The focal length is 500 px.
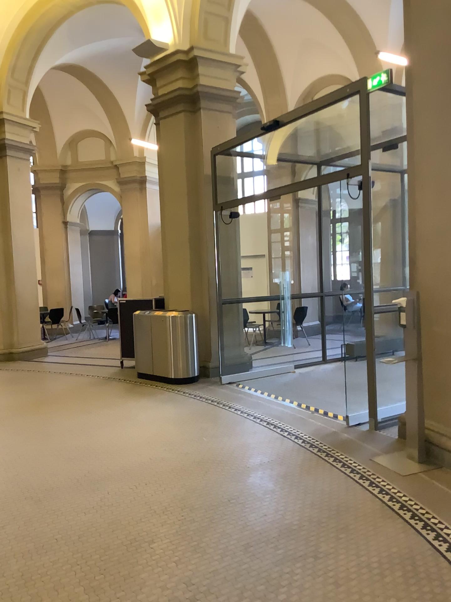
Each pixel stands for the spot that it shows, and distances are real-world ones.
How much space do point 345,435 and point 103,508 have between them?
222 cm

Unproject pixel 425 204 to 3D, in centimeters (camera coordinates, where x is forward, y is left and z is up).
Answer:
(394, -158, 71)

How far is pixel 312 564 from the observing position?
258cm

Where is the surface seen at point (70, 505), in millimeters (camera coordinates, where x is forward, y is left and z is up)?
(3334, 1029, -1409)

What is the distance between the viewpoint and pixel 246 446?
4316 millimetres

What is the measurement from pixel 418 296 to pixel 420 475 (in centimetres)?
132

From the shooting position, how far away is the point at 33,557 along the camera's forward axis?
275 centimetres

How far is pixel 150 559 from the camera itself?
8.77 ft

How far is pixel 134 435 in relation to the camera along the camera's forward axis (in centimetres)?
470

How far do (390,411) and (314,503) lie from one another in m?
1.79

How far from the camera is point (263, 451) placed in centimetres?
419

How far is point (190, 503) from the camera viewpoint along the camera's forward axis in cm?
330

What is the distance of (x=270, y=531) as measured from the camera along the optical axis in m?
2.91

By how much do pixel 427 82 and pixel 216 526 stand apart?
140 inches

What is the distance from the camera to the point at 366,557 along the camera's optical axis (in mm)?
2619

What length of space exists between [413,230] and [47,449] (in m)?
3.63

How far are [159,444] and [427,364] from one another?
7.72 feet

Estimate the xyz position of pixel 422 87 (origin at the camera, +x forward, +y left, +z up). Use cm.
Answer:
(390, -155, 162)
